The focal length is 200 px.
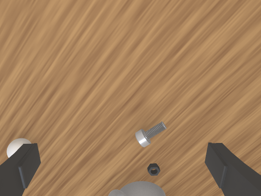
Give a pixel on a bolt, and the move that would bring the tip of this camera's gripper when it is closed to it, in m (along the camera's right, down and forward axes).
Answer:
[149, 134], offset (0.030, 0.013, 0.138)

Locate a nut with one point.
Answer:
(154,171)

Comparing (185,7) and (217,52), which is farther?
(217,52)

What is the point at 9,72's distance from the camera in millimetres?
240

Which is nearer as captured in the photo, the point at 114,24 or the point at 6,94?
the point at 114,24

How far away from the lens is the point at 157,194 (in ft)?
0.988

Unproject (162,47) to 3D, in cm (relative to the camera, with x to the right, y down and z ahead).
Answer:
(3.7, -6.0, 23.9)

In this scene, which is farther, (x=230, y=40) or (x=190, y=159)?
(x=190, y=159)

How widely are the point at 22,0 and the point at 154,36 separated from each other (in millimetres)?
152

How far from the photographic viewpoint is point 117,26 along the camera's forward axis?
0.745 ft

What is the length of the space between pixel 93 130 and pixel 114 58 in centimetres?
10.5

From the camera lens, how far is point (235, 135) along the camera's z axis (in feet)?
0.955

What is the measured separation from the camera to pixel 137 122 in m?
0.276

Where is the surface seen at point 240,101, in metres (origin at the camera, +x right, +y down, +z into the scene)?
(0.144, 0.005, 0.271)

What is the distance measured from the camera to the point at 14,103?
10.07 inches

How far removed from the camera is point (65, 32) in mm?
226

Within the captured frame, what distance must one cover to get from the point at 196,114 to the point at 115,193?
156 millimetres

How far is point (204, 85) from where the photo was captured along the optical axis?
0.260 meters

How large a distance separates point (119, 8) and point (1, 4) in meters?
0.130
